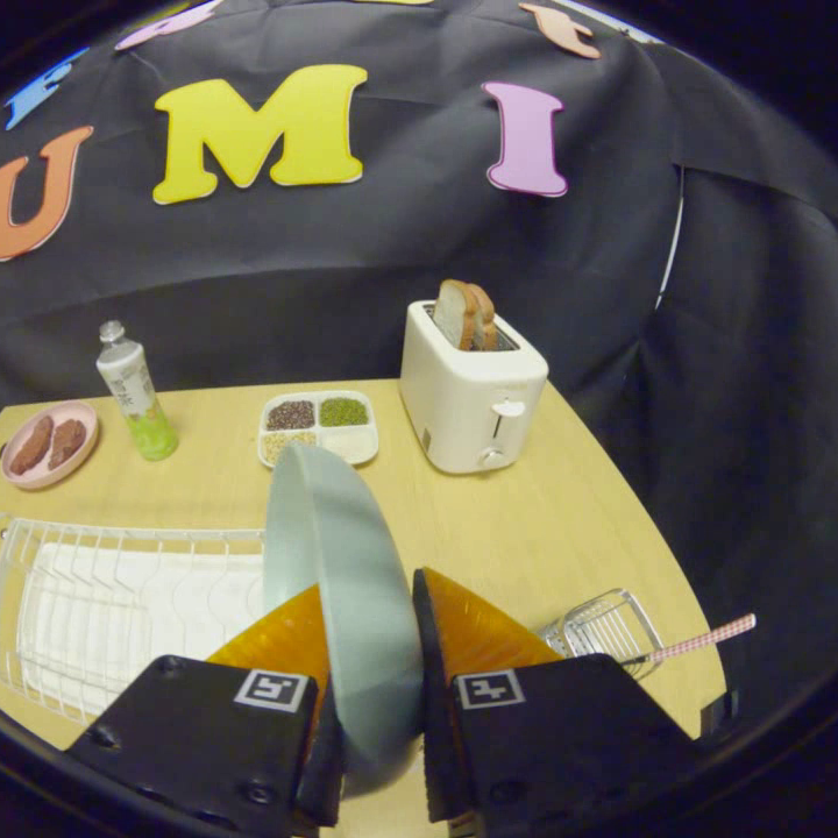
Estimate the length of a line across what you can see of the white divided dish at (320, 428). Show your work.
True size ≈ 16.7 cm
Opposite edges: (259, 431), (376, 426)
Size in pixels = √((376 − 259)² + (431 − 426)²) = 117 px
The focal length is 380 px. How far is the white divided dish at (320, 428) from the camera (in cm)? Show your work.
Distance from the camera = focal length × true size / size in pixels = 380 × 16.7 / 117 = 54.2 cm
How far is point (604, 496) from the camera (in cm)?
45.2
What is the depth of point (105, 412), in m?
0.53
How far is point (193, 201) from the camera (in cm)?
42.3
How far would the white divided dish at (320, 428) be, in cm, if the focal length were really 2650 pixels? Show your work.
Distance from the camera = focal length × true size / size in pixels = 2650 × 16.7 / 117 = 378.2 cm
